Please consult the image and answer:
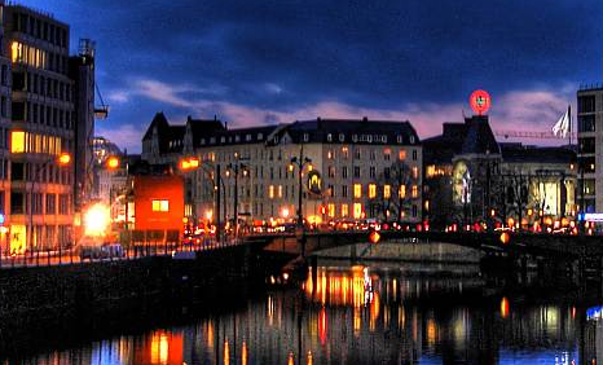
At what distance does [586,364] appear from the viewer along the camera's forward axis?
223 feet

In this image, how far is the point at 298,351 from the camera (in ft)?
250

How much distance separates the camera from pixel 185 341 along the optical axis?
80914 millimetres

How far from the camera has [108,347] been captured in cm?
7491

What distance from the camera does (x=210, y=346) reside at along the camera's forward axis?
7851cm

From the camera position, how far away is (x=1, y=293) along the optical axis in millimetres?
81242

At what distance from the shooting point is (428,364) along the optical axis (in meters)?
70.1

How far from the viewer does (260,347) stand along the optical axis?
78.4 m
